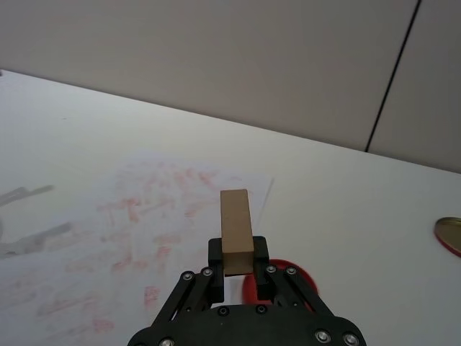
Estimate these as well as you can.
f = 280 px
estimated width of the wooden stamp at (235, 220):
0.018 meters.
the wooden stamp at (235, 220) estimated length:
0.051 meters.
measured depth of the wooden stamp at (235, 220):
0.169 meters.
